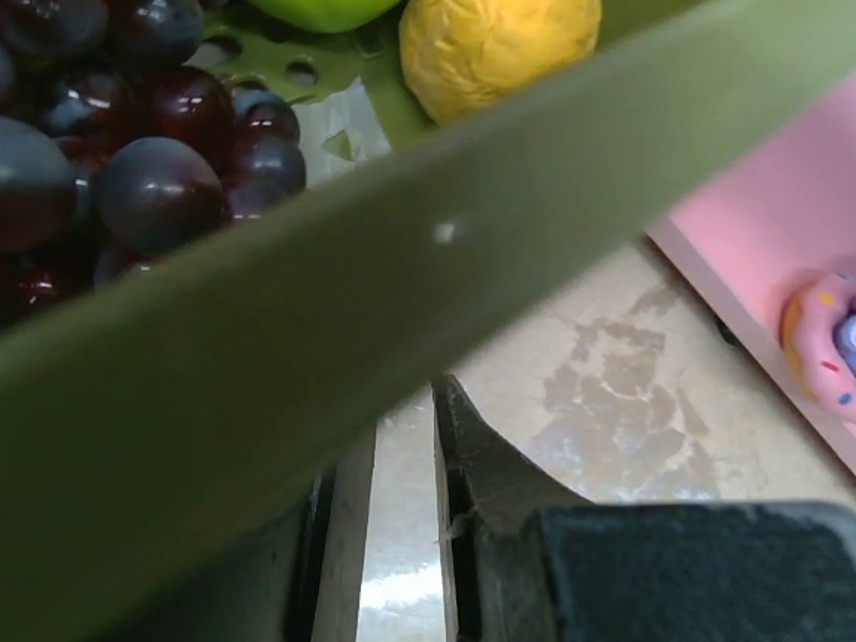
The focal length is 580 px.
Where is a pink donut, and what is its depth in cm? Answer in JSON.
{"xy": [819, 305], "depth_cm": 22.8}
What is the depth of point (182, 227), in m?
0.117
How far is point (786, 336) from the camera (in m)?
0.234
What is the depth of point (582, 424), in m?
0.226
